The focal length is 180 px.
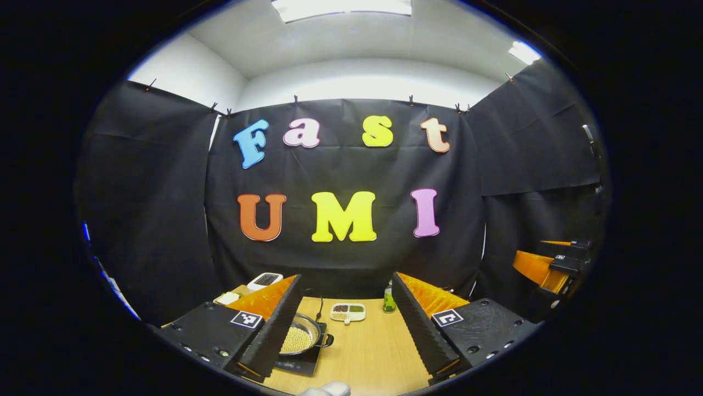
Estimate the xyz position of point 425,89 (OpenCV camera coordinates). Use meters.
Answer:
(0.555, -0.931, 0.964)

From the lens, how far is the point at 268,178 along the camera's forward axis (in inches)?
36.85

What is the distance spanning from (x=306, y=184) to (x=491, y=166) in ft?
3.646

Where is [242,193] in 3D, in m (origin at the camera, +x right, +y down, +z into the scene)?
(-0.653, -0.045, 0.918)

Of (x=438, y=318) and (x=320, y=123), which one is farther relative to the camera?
(x=320, y=123)

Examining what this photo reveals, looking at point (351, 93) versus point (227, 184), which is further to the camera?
point (351, 93)

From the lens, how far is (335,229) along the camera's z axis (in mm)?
924

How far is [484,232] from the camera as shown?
34.55 inches

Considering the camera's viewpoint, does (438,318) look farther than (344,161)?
No

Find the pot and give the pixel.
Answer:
(299,338)

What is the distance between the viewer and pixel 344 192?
93.3 cm

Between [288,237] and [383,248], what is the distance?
1.717 ft

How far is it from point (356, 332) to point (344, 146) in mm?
1021

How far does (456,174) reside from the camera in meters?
0.910

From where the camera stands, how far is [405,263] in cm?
89.7

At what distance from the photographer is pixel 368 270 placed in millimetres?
890

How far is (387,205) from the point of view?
0.923 meters

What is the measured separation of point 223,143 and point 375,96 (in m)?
1.116
